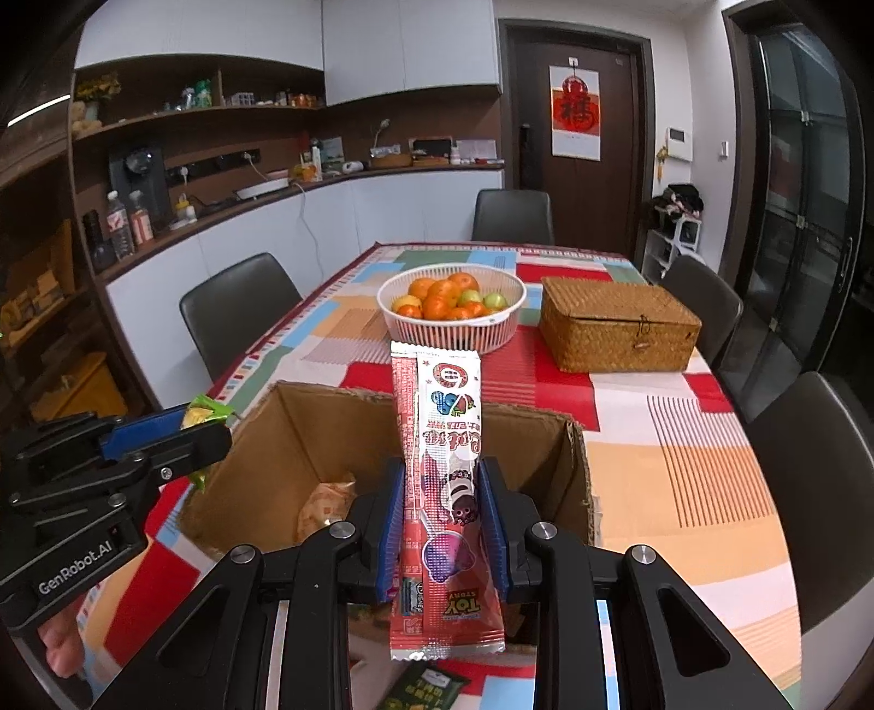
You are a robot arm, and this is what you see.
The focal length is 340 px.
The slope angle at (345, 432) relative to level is 88 degrees.
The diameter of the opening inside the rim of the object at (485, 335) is 251 mm.
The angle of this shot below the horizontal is 34 degrees.
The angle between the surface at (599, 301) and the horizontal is 1 degree.
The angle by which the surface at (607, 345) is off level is 88 degrees.
